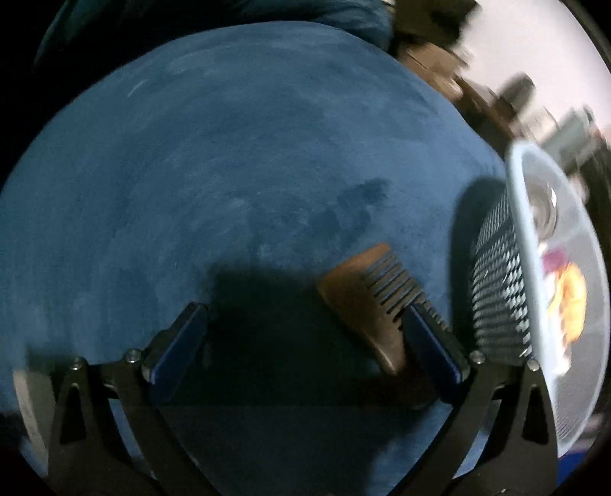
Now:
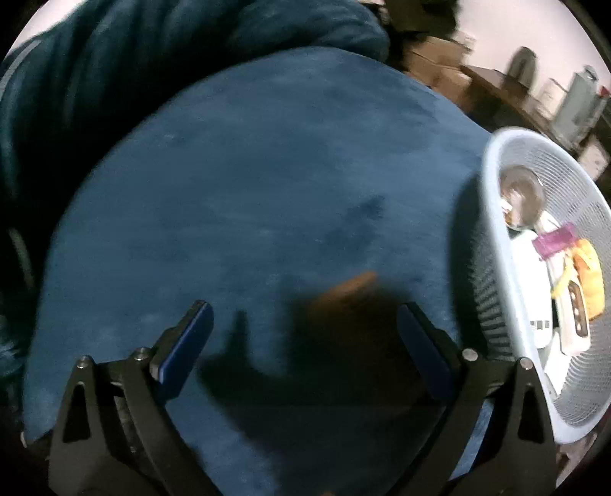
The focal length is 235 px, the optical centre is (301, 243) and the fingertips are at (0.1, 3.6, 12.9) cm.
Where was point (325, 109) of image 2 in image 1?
[324, 80]
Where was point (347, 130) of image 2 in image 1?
[346, 106]
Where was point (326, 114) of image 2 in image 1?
[324, 85]
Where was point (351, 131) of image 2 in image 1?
[350, 107]
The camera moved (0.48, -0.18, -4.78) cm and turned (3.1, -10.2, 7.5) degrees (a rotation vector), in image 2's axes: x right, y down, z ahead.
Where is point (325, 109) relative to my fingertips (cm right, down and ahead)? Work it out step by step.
Match in image 1: (324, 80)
Lens distortion: too large to triangulate
Depth ≈ 26.5 cm
Right of the camera ≈ 3.1 cm
Down from the camera ≈ -17.3 cm
From the fingertips = (right, down, depth) - fingertips = (3.1, -17.3, 26.5) - (0.1, 3.6, 12.9) = (3.0, -20.9, 13.6) cm
Between the fingers? no
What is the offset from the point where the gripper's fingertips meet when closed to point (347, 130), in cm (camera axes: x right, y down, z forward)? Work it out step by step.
Match in image 1: (346, 106)
Lens distortion: too large to triangulate
Depth ≈ 24.1 cm
Right of the camera ≈ 5.1 cm
Down from the camera ≈ -12.8 cm
From the fingertips = (right, down, depth) - fingertips = (5.1, -12.8, 24.1) - (0.1, 3.6, 12.9) = (5.0, -16.4, 11.2) cm
Between the fingers? no
